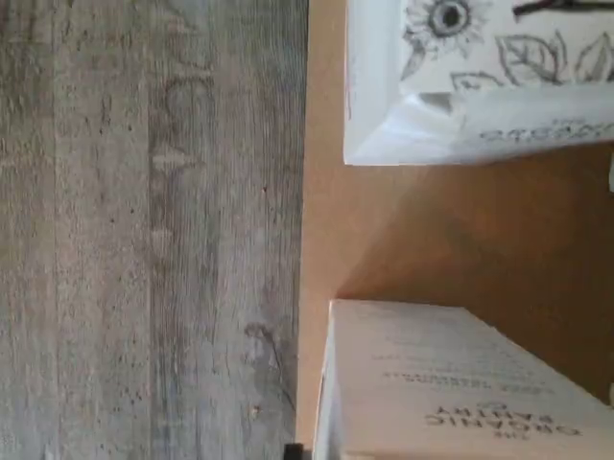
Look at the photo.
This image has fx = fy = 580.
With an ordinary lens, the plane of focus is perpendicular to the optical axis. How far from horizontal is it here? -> Approximately 4°.
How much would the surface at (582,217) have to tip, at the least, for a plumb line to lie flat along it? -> Approximately 90°.
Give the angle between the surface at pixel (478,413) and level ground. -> Approximately 88°.
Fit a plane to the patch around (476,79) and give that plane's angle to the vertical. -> Approximately 78°.
